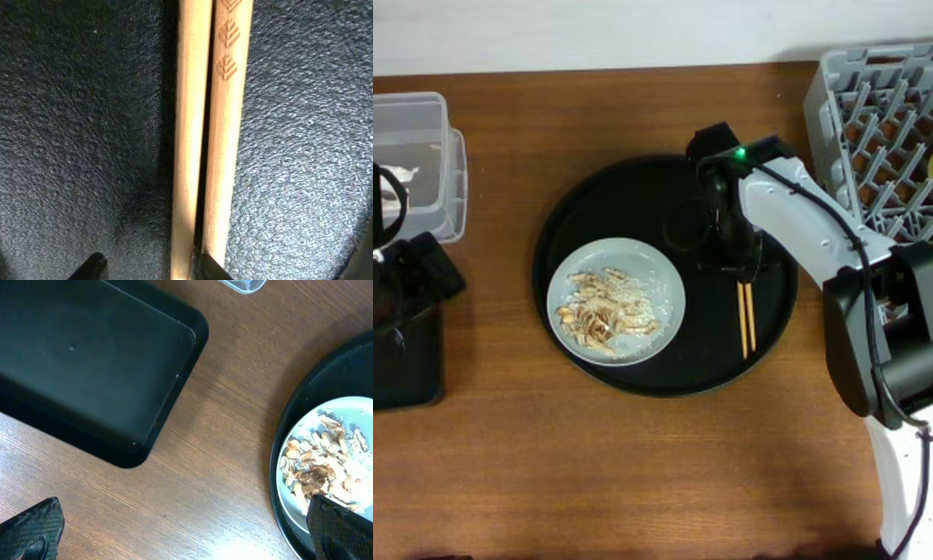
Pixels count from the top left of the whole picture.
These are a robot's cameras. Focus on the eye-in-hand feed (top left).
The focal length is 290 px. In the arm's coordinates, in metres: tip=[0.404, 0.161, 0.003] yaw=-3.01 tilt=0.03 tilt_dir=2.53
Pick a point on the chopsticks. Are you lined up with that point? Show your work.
Chopsticks: at (211, 135)
Spot straight below the gripper: (148, 249)
Gap right in the picture ~ 0.016 m
Gap up in the picture ~ 0.045 m
Picture right, in the arm's axes = (cos(yaw), sin(yaw)) = (cos(-3.01), sin(-3.01)) = (-0.991, -0.131)
Picture up, in the arm's axes = (-sin(yaw), cos(yaw)) = (0.131, -0.991)
Move = gap right * picture right + gap up * picture up = 0.016 * (-0.991, -0.131) + 0.045 * (0.131, -0.991) = (-0.010, -0.047) m
Target = tip + move = (0.404, 0.161) + (-0.010, -0.047) = (0.394, 0.114) m
Distance to move = sqrt((-0.010)**2 + (-0.047)**2) = 0.048 m
Lined up (within 0.02 m)? 0.048 >= 0.02, so no
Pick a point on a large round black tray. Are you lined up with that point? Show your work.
Large round black tray: at (27, 118)
Spot straight below the gripper: (148, 249)
Gap right in the picture ~ -0.034 m
Gap up in the picture ~ 0.048 m
Picture right, in the arm's axes = (cos(yaw), sin(yaw)) = (cos(-3.01), sin(-3.01)) = (-0.991, -0.131)
Picture up, in the arm's axes = (-sin(yaw), cos(yaw)) = (0.131, -0.991)
Move = gap right * picture right + gap up * picture up = -0.034 * (-0.991, -0.131) + 0.048 * (0.131, -0.991) = (0.040, -0.043) m
Target = tip + move = (0.404, 0.161) + (0.040, -0.043) = (0.444, 0.118) m
Distance to move = sqrt(0.040**2 + (-0.043)**2) = 0.059 m
Lined up (within 0.02 m)? 0.059 >= 0.02, so no
